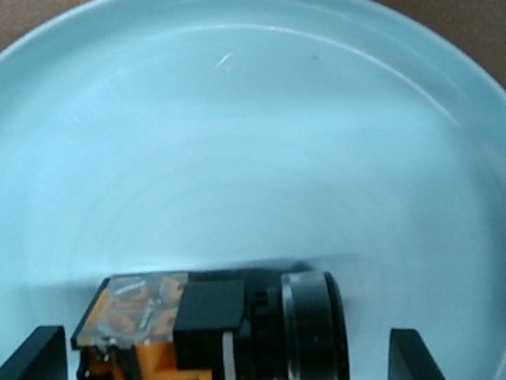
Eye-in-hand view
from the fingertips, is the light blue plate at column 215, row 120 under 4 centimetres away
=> no
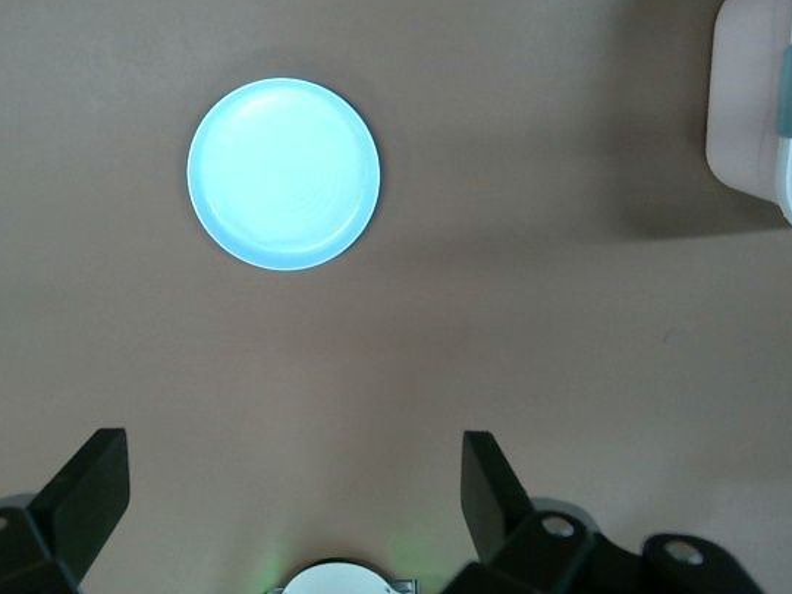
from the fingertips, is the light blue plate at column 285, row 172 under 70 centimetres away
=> yes
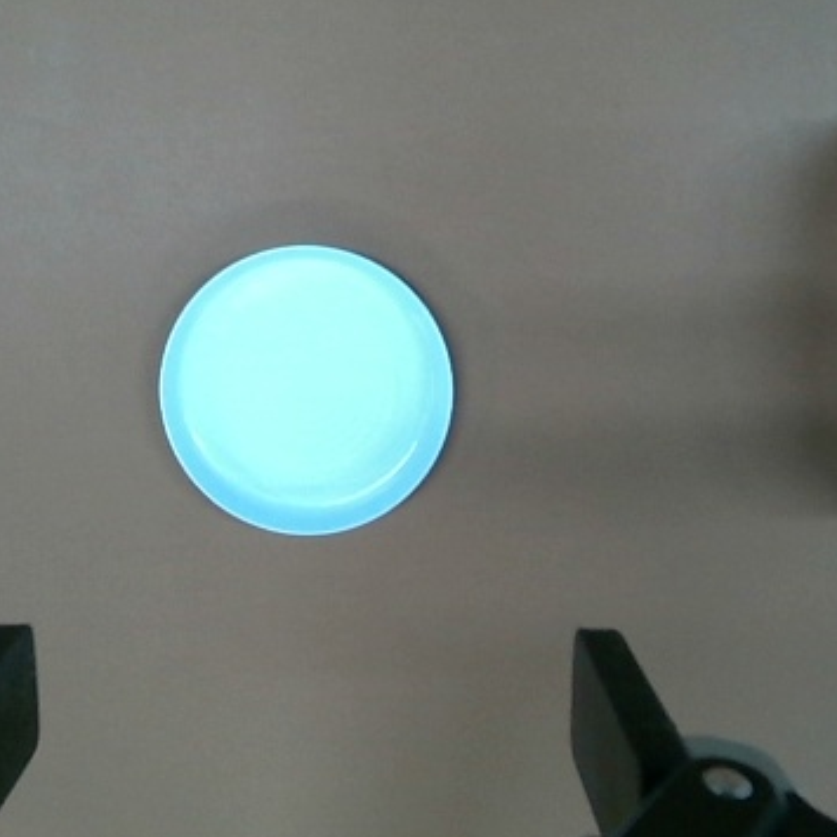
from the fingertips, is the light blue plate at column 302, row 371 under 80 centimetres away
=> yes
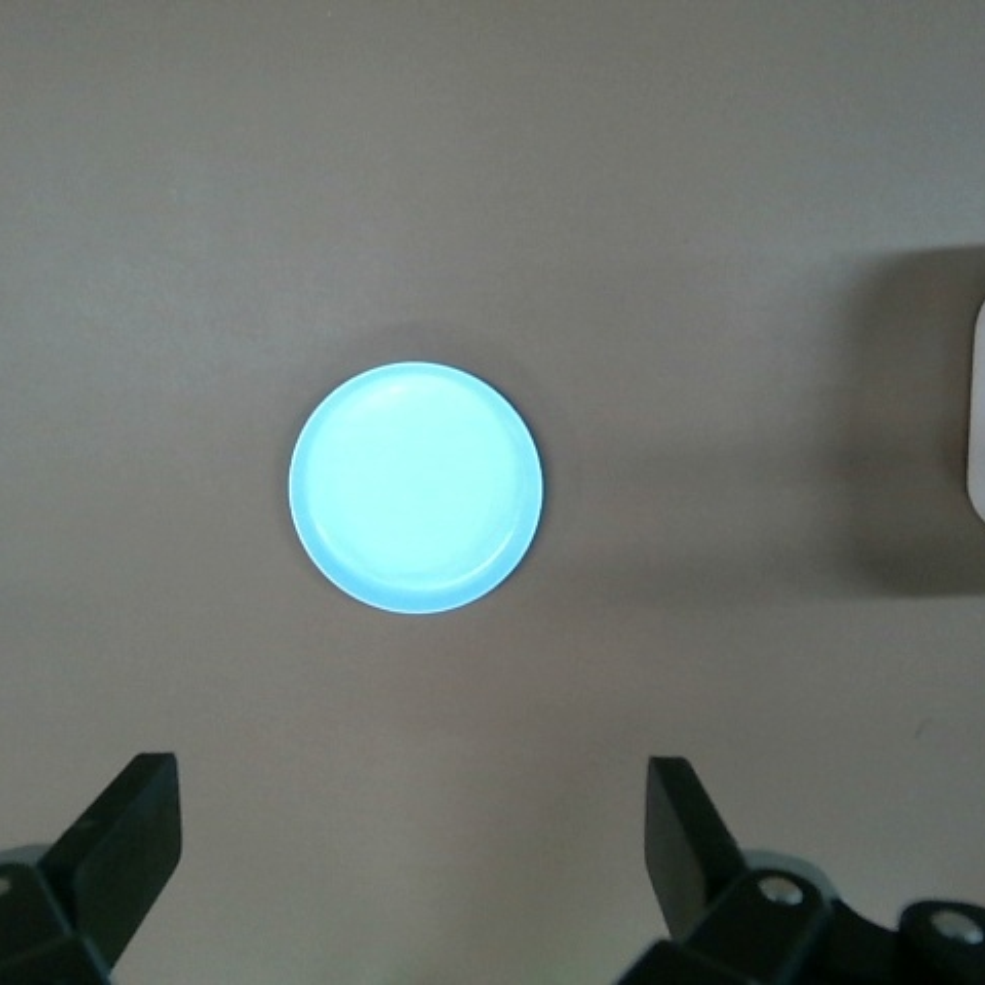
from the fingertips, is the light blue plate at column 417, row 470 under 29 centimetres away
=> no
